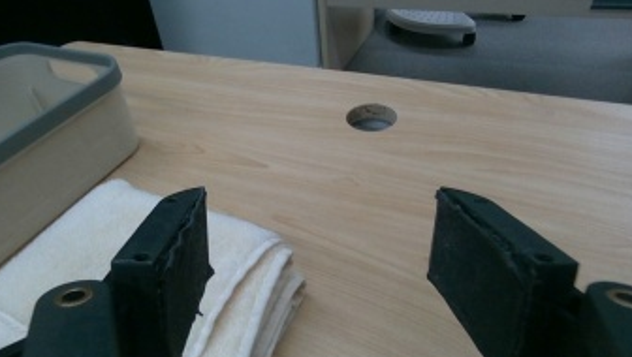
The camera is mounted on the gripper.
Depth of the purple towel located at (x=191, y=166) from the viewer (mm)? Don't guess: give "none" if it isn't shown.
none
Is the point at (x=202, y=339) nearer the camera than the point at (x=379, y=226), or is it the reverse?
the point at (x=202, y=339)
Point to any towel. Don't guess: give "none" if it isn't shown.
(x=74, y=247)
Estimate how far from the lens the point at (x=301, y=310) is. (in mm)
approx. 253 mm
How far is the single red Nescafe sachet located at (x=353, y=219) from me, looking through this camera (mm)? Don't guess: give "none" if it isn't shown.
none
